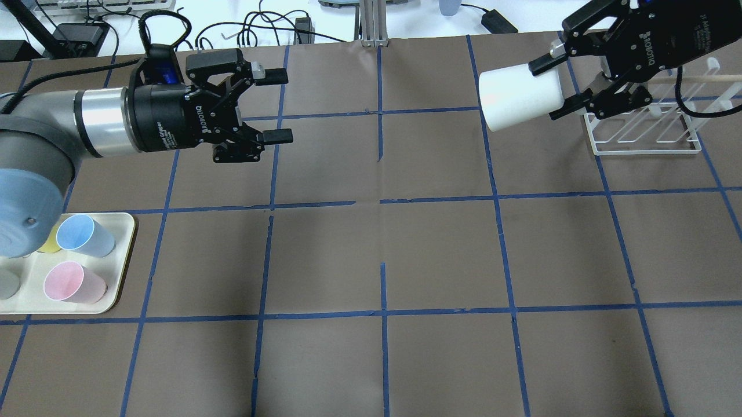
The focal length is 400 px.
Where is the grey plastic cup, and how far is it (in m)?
(10, 277), 0.827 m
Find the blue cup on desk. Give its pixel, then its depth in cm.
(447, 7), 117.9 cm
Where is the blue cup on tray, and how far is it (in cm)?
(82, 233), 84.9 cm
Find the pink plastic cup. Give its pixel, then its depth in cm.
(67, 281), 80.5 cm
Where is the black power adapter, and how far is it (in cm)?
(492, 19), 116.3 cm
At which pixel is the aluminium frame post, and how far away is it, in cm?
(374, 13), 97.1 cm
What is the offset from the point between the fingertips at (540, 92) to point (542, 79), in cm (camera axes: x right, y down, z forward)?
-0.8, -0.7, -2.5
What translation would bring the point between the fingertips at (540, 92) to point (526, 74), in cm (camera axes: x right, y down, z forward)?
-2.2, -1.6, -1.6
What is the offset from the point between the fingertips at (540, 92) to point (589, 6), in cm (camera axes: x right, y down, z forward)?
2.4, -7.0, -6.1
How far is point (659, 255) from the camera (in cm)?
80.2
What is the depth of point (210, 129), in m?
0.484
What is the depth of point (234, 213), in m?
0.896
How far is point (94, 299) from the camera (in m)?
0.817
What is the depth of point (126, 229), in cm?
89.1
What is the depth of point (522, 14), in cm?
120.2
